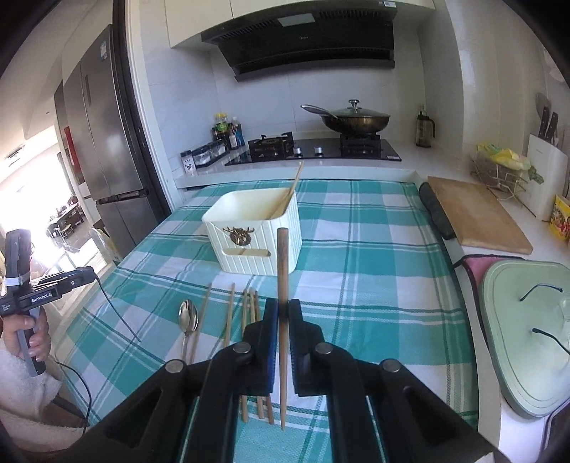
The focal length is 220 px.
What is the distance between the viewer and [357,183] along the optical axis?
2.232 feet

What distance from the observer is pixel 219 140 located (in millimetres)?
1120

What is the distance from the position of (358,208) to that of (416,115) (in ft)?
2.94

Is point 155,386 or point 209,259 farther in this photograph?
point 209,259

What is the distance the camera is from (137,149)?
792mm

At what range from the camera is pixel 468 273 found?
0.825 feet

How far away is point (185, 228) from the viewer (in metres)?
0.63

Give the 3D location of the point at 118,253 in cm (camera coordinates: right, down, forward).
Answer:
(-148.8, 6.4, 160.3)

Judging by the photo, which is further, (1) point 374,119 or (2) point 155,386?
(1) point 374,119

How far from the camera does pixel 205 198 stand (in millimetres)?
803

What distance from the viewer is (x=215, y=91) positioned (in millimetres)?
1110

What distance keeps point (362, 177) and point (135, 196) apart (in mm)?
1159

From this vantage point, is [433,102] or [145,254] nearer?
[145,254]

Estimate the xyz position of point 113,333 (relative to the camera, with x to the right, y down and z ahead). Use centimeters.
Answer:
(-35.7, 18.4, 33.5)

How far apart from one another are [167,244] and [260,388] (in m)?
0.60

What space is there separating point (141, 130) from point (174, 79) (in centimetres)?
35.0

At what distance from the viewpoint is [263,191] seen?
1.475 feet
